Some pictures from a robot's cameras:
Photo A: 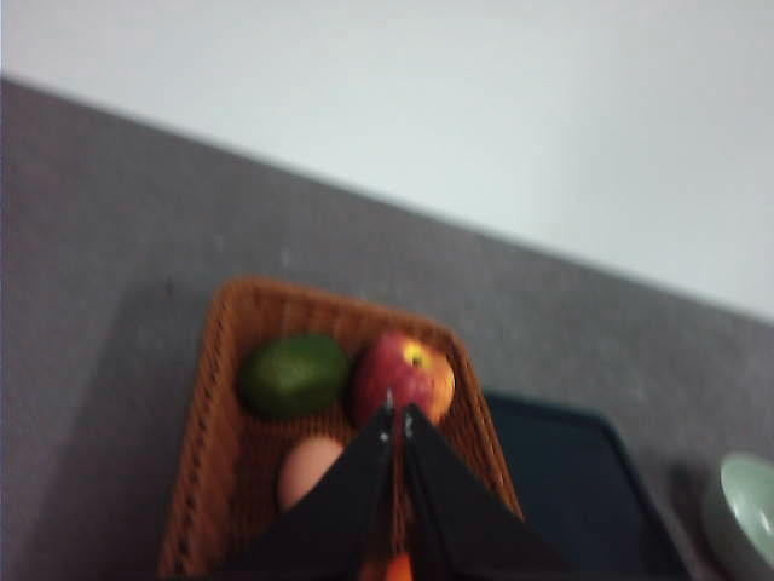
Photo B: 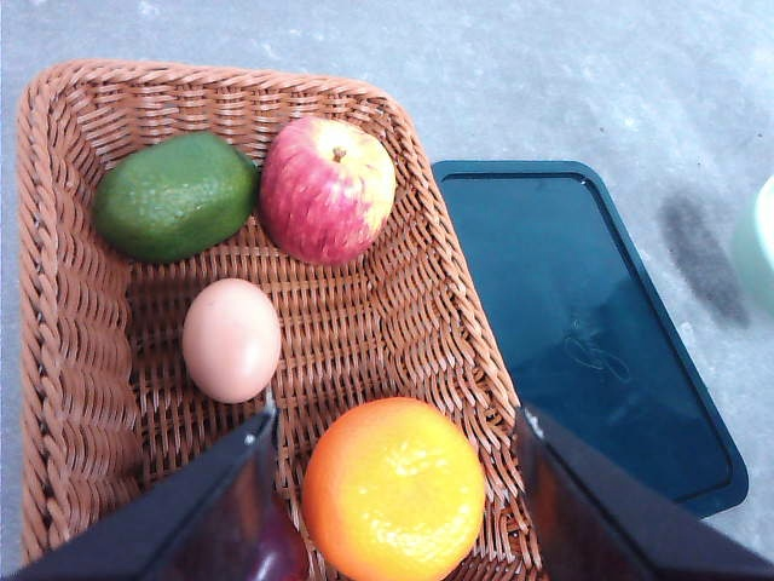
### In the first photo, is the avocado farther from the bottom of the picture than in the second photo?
no

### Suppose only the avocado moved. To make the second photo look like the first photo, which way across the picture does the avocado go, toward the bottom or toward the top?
toward the bottom

